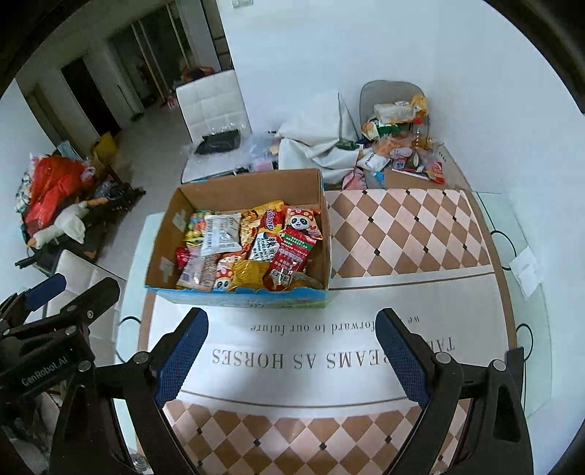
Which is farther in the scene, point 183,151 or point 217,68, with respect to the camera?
point 217,68

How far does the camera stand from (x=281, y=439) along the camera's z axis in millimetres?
297

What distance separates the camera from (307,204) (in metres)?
0.52

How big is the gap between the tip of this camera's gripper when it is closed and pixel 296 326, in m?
0.29

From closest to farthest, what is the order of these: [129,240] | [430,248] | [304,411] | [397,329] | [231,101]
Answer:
1. [397,329]
2. [304,411]
3. [430,248]
4. [231,101]
5. [129,240]

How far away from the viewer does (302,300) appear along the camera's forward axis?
0.36 meters

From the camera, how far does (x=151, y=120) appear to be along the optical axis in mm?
2699

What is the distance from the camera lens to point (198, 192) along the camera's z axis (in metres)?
0.49

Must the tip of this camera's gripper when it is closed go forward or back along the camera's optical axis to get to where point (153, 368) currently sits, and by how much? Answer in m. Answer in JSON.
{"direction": "back", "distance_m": 0.063}

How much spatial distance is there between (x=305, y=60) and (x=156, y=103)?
4019 millimetres

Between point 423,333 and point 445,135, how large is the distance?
0.97m

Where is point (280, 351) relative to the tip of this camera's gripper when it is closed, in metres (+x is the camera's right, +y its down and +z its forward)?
(-0.020, 0.150, 0.253)

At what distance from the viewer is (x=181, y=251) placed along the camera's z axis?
1.504 ft

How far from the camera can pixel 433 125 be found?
87.2 cm

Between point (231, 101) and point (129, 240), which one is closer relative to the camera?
point (231, 101)

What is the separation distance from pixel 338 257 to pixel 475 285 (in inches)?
13.15

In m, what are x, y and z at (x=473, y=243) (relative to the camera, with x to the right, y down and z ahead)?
(0.452, -0.013, 0.425)

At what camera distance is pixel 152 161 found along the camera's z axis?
2.00m

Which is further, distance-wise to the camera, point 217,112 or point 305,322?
point 217,112

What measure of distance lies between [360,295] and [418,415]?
27.4cm

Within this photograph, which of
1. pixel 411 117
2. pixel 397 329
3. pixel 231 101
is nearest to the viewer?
pixel 397 329

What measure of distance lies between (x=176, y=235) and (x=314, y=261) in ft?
1.03

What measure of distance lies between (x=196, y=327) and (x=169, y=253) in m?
0.41

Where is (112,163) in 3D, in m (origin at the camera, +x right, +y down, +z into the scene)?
(-2.524, -1.206, 2.275)

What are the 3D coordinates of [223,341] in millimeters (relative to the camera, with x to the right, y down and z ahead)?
(-132, 180, 401)

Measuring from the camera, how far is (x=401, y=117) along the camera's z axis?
814 mm

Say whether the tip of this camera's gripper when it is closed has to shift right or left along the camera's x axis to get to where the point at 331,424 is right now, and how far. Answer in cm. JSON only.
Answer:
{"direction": "right", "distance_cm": 7.0}
